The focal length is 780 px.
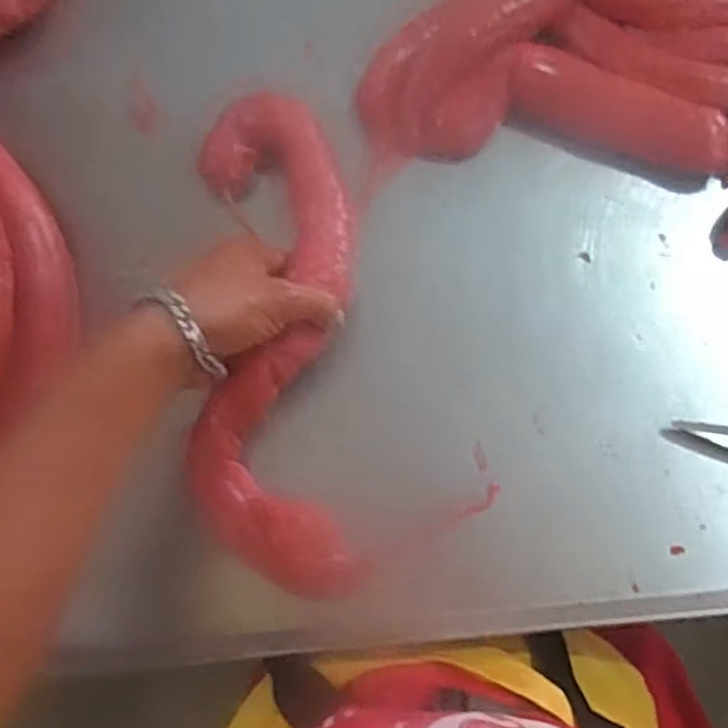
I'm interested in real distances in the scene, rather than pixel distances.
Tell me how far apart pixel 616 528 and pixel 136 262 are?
377 mm

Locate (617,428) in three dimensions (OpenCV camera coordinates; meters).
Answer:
(0.174, 0.044, 0.509)

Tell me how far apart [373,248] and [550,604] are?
26.7 cm

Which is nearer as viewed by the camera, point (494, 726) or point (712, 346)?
point (494, 726)

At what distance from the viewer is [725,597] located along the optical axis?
48.5 cm

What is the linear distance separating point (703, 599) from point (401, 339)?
10.48 inches

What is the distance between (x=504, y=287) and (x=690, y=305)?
5.18 inches

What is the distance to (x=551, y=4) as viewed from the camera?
53.3 centimetres

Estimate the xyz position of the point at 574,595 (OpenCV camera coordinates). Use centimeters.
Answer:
(14.1, 15.4, 49.5)

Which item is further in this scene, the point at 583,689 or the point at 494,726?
the point at 583,689

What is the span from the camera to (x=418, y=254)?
1.737 ft

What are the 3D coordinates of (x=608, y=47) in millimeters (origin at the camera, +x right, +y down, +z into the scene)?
(174, -222, 545)

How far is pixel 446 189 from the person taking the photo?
0.538 metres

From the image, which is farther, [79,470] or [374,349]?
[374,349]

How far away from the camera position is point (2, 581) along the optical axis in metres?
0.368

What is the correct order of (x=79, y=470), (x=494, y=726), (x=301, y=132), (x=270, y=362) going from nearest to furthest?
(x=494, y=726) → (x=79, y=470) → (x=270, y=362) → (x=301, y=132)

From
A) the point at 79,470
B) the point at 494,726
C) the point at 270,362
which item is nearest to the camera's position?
the point at 494,726

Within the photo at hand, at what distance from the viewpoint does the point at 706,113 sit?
0.509 meters

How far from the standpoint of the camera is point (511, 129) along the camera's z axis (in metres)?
0.548

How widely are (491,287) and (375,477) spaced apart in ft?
0.490

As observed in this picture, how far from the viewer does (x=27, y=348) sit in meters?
0.526

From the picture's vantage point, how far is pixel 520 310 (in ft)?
1.703

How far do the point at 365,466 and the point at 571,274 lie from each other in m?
0.192
